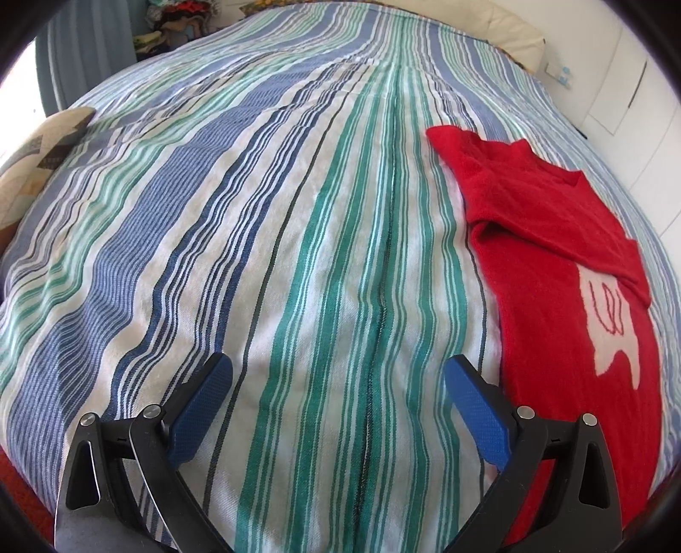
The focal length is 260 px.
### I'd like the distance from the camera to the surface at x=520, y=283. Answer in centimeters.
~14.4 centimeters.

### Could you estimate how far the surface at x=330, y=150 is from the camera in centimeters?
~18.9 centimeters.

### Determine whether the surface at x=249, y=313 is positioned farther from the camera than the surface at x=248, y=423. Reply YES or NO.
YES.

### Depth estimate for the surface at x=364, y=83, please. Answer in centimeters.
~30.8 centimeters.

